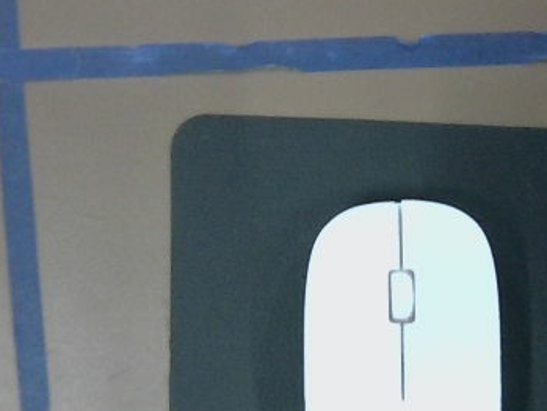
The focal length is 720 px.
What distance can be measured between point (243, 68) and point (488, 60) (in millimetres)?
75

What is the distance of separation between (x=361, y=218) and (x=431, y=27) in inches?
2.46

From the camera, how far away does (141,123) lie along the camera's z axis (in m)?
0.237

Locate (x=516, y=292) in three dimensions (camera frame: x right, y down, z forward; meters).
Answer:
(0.076, 0.027, 0.220)

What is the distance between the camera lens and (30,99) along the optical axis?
0.793 feet

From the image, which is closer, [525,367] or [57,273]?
[525,367]

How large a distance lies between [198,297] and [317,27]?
0.093 m

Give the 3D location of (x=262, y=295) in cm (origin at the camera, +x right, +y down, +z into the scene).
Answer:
(-0.3, 2.9, 23.3)

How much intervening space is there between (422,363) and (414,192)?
0.053 meters

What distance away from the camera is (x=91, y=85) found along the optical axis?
0.782 ft

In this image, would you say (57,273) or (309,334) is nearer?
(309,334)

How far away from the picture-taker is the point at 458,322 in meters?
0.207

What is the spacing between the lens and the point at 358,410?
21.1cm

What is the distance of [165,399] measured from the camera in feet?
0.790

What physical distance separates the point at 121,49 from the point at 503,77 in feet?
0.388

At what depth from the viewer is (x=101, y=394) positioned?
24.4 cm

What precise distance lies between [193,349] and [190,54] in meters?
0.093

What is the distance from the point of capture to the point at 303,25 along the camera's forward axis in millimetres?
227

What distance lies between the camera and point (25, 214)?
0.244m

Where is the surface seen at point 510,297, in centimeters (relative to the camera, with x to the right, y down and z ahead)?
(7.4, 2.9, 22.0)

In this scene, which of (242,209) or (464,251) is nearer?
(464,251)
